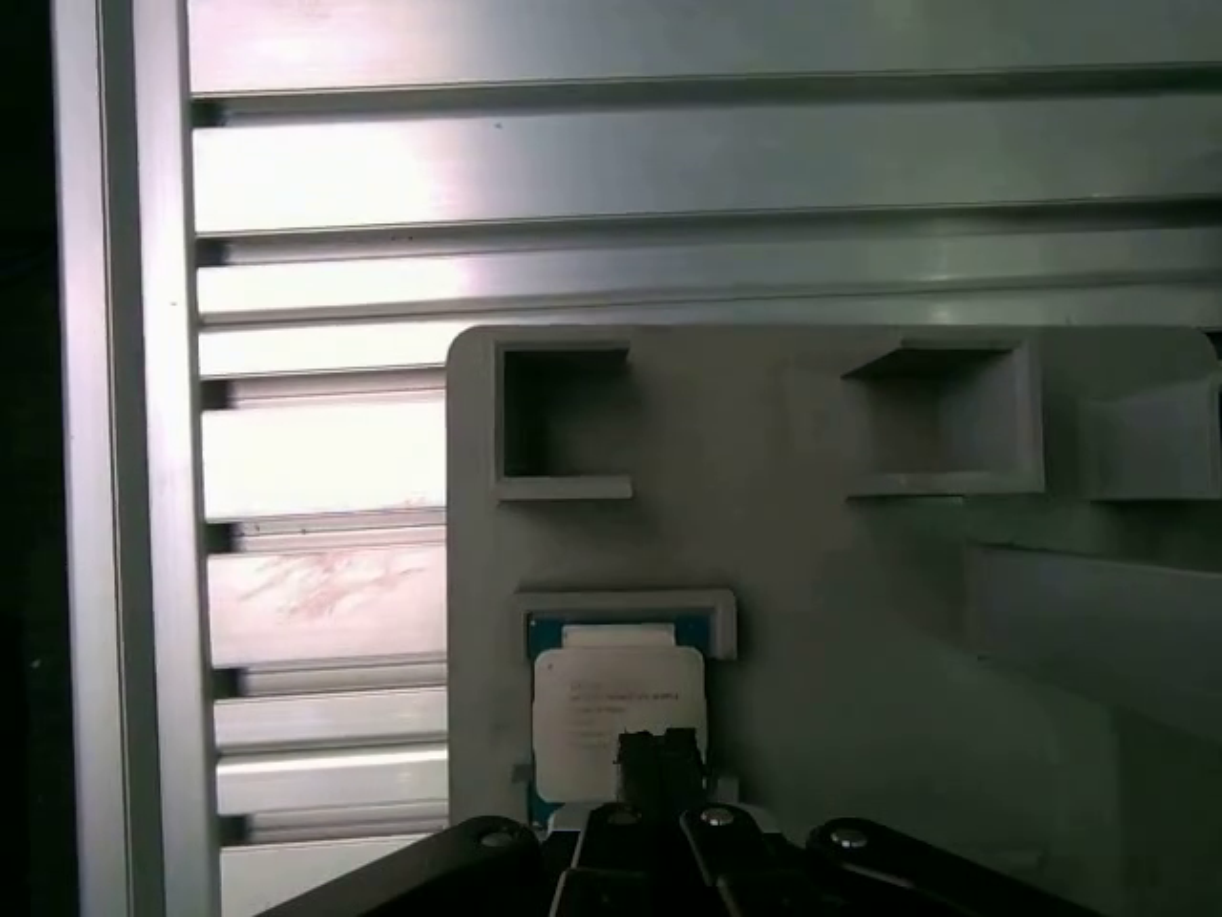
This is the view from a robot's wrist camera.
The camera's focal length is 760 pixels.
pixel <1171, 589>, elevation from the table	78 millimeters.
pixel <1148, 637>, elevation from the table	72 millimeters.
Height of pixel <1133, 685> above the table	67 millimeters.
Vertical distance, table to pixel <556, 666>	22 millimeters.
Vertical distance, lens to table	212 millimeters.
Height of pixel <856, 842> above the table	108 millimeters.
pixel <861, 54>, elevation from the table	0 millimeters.
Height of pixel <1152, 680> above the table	72 millimeters.
